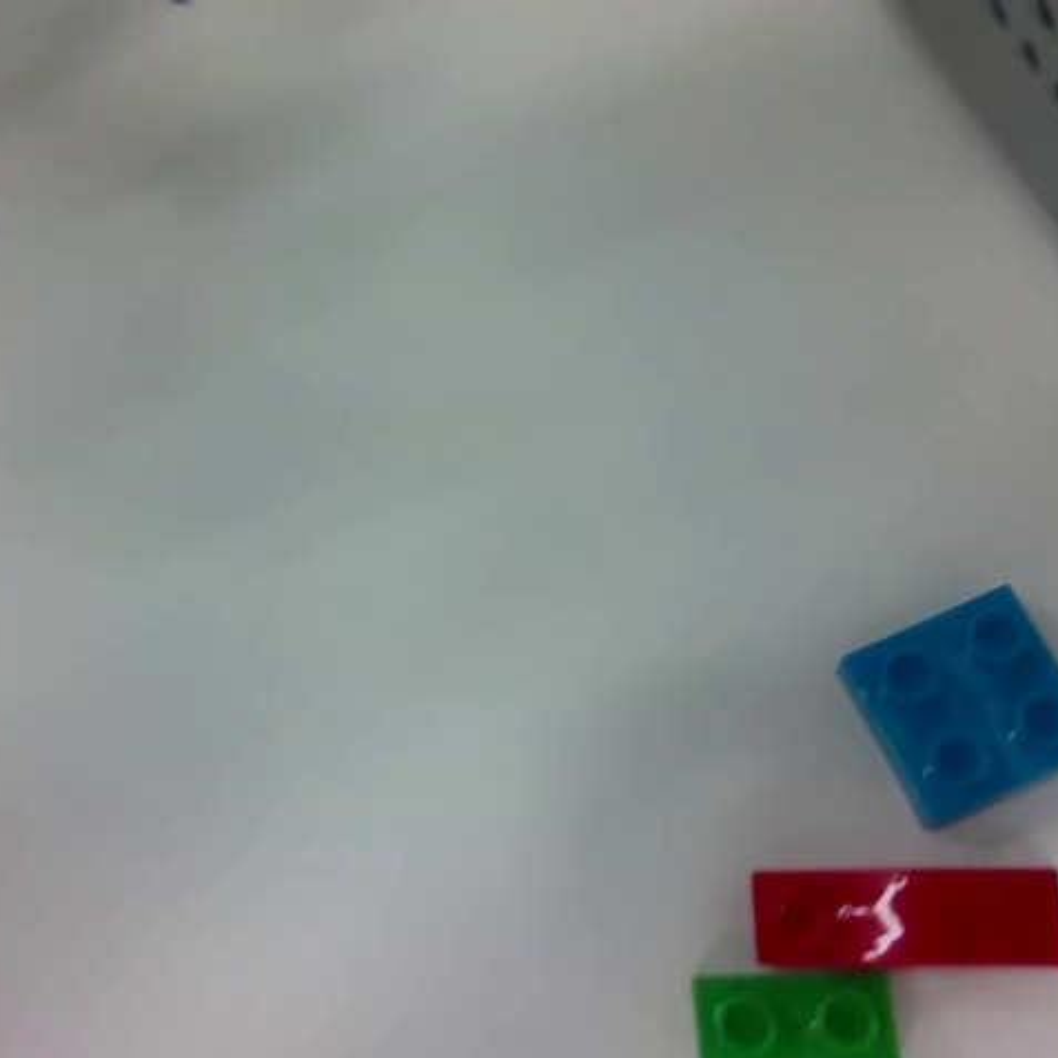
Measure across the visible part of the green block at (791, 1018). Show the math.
Real size ~ 3.1 cm
Edges: (697, 1018), (892, 1018)
Size in the image = 892 - 697 = 195 px
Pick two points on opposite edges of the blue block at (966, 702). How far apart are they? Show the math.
Real size ~ 3.1 cm
Edges: (926, 621), (1010, 790)
Size in the image = sqrt((1010 - 926)**2 + (790 - 621)**2) = 189 px
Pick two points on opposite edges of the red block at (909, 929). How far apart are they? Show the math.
Real size ~ 1.5 cm
Edges: (909, 870), (910, 966)
Size in the image = sqrt((910 - 909)**2 + (966 - 870)**2) = 96 px
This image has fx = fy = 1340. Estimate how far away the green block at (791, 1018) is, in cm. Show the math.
Depth = focal length * real size / size in the image = 1340 * 3.1 / 195 = 21.3 cm
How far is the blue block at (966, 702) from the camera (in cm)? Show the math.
Depth = focal length * real size / size in the image = 1340 * 3.1 / 189 = 22.0 cm
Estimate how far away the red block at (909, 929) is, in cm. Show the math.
Depth = focal length * real size / size in the image = 1340 * 1.5 / 96 = 20.9 cm
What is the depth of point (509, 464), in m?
0.28
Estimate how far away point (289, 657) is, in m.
0.27
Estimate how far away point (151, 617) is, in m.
0.28
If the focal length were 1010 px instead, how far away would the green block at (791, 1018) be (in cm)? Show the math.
Depth = focal length * real size / size in the image = 1010 * 3.1 / 195 = 16.1 cm
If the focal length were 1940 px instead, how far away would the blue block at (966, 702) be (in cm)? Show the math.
Depth = focal length * real size / size in the image = 1940 * 3.1 / 189 = 31.8 cm
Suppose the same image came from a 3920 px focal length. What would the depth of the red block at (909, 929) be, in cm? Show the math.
Depth = focal length * real size / size in the image = 3920 * 1.5 / 96 = 61.2 cm
